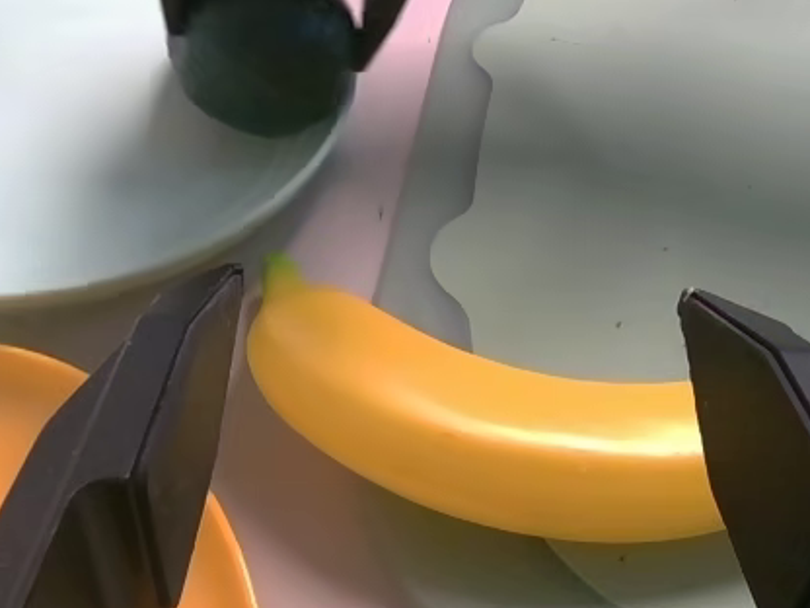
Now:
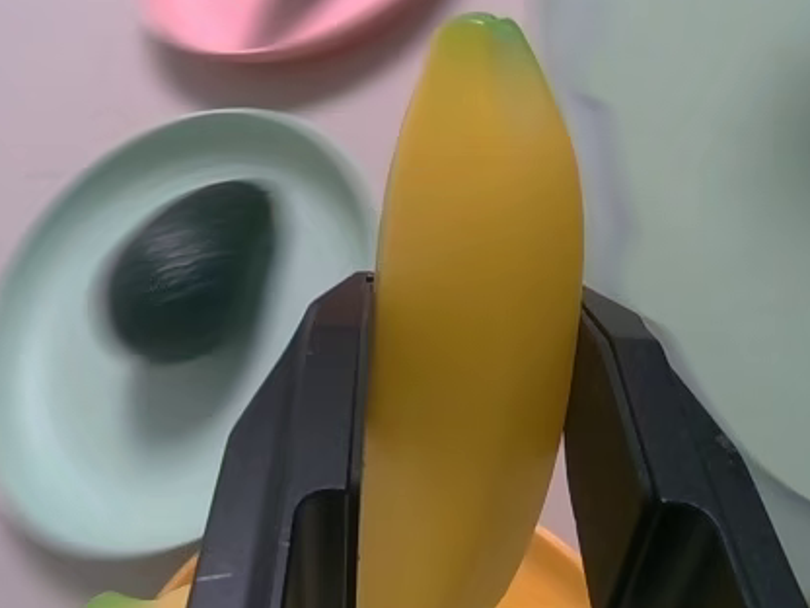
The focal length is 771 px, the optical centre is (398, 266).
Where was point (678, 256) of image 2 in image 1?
[483, 231]
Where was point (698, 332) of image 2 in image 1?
[472, 311]
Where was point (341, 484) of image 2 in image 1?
on the gripper
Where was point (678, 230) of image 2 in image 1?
[494, 207]
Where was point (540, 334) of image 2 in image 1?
moved
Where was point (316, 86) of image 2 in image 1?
out of view
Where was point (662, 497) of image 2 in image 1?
on the gripper
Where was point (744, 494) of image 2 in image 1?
on the gripper
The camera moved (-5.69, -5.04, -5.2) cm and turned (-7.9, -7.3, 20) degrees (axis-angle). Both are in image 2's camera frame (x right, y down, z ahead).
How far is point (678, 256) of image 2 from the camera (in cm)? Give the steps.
Match in image 1: (483, 231)
Lens distortion: small
Corrected for the turn = (483, 231) rotated by (7.9, 7.3, -20) degrees = (548, 77)
Shift in y = 77 - 256 = -179 px
Pixels from centre = 77 - 266 = -189 px
Depth = (focal length * move down - pixels from centre * move ahead) / shift = (771 * (-5.04) - (-189) * (-5.2)) / (-179) = (-3885.84 - 982.8) / (-179) = -4868.64 / (-179) = 27.2 cm
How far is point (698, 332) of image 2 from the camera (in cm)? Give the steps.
Match in image 1: (472, 311)
Lens distortion: small
Corrected for the turn = (472, 311) rotated by (7.9, 7.3, -20) degrees = (564, 160)
Shift in y = 160 - 332 = -172 px
Pixels from centre = 160 - 266 = -106 px
Depth = (focal length * move down - pixels from centre * move ahead) / shift = (771 * (-5.04) - (-106) * (-5.2)) / (-172) = (-3885.84 - 551.2) / (-172) = -4437.04 / (-172) = 25.8 cm
